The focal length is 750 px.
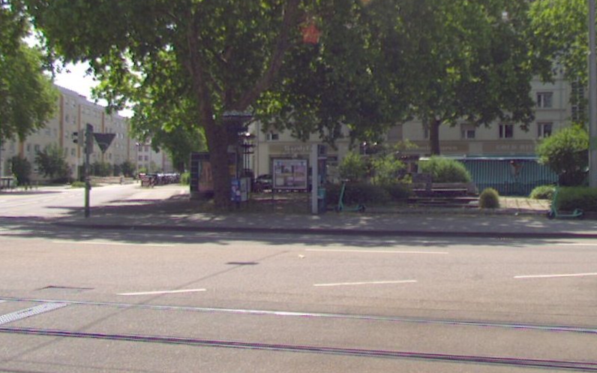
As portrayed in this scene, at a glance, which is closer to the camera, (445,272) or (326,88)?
(445,272)

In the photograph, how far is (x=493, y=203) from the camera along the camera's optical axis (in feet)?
98.4

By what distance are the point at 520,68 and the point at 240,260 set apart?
4882 centimetres

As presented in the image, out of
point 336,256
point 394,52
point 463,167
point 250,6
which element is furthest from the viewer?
point 463,167

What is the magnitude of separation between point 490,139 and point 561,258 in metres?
64.5

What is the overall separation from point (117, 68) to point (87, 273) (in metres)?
36.4

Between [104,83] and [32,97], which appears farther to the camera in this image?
[32,97]

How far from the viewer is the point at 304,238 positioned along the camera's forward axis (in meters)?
18.8

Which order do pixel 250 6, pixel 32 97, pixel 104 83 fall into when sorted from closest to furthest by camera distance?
pixel 250 6, pixel 104 83, pixel 32 97

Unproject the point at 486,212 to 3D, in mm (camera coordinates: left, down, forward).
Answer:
(-6904, 918, 27124)

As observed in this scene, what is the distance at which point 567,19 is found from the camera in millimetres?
49638

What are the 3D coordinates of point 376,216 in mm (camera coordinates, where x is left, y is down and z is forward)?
(-2571, 951, 24349)

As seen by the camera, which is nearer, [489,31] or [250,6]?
[250,6]

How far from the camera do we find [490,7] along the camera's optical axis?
5283 cm

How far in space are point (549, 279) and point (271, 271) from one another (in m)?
4.01

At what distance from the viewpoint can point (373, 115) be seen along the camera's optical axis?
37.6m

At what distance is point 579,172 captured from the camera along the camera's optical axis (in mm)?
40565

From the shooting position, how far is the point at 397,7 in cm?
2723

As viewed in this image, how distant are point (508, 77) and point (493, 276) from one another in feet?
143

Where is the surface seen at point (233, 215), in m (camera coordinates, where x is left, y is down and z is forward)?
(2.17, 0.94, 25.68)

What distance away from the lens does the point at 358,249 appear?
15452mm

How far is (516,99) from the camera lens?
6064 centimetres

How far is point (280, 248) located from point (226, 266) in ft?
13.3
